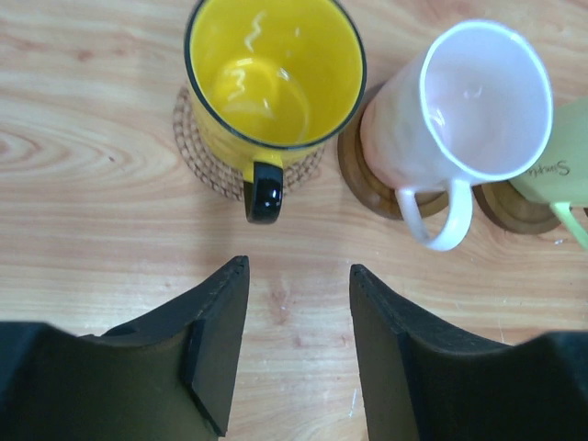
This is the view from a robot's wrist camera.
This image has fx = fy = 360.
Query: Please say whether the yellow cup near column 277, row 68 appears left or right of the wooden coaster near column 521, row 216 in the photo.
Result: left
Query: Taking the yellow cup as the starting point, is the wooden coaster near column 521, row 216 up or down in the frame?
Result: down
